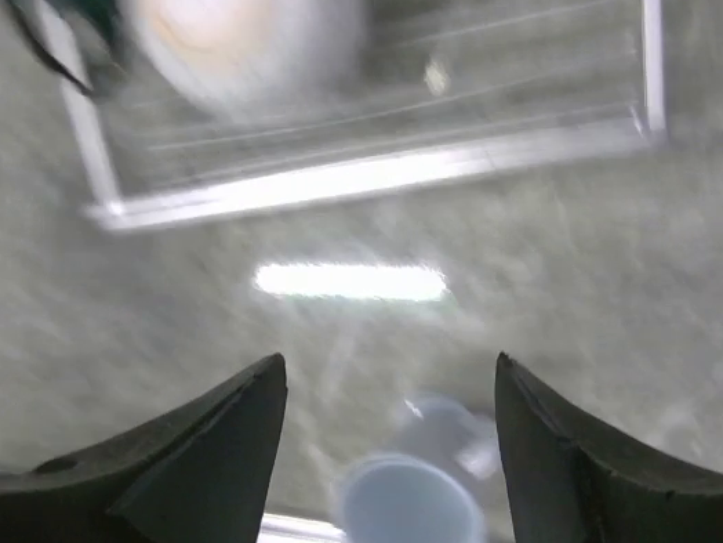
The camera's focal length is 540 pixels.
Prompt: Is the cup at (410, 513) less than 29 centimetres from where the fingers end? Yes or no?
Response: Yes.

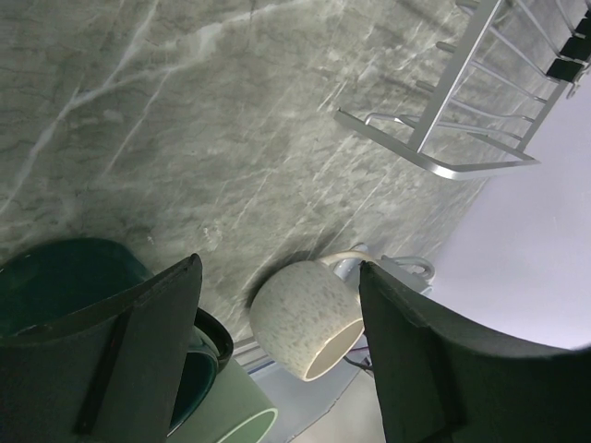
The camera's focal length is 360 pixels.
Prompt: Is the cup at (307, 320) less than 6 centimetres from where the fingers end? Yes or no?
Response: No.

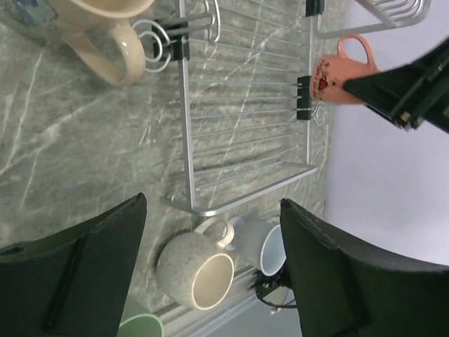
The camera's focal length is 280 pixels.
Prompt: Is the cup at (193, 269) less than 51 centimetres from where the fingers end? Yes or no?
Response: Yes.

